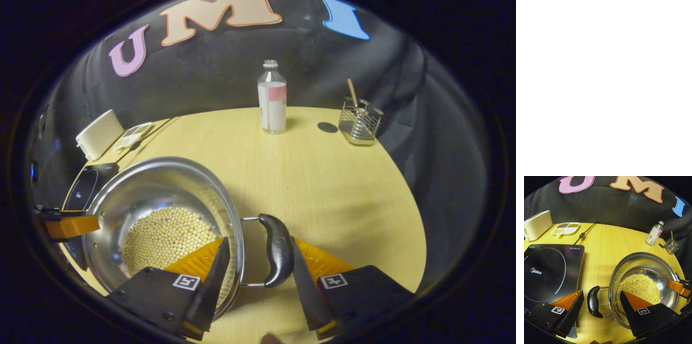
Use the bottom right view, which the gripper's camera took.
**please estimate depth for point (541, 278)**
roughly 0.129 m

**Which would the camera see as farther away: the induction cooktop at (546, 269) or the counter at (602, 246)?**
the counter

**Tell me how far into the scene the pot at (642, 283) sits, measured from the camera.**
roughly 0.209 m

